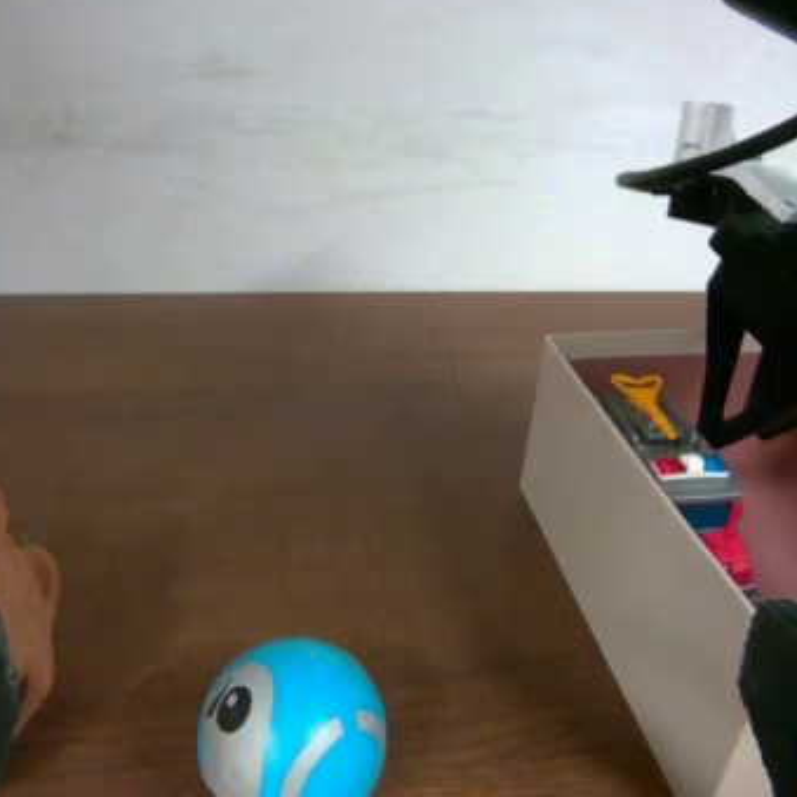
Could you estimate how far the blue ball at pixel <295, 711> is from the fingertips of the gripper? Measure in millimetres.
144mm from the fingertips.
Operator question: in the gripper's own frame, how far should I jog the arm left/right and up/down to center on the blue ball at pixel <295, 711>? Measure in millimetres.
Move the gripper 27mm left and 113mm down.
